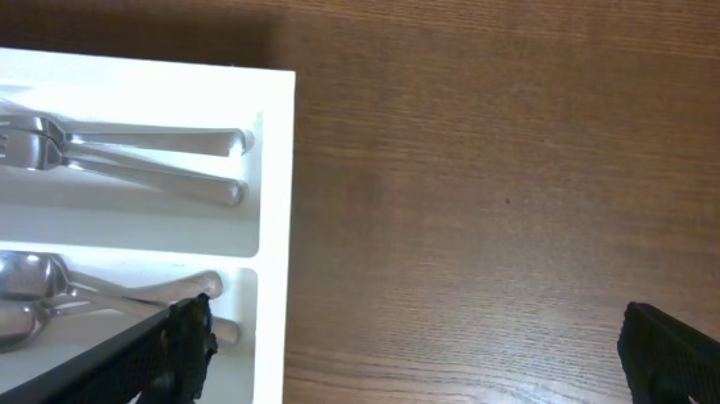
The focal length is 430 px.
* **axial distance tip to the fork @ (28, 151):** 203 millimeters
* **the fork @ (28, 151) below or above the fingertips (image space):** above
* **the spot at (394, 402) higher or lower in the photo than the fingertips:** lower
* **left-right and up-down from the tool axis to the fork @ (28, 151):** 273 millimeters left; 45 millimeters down
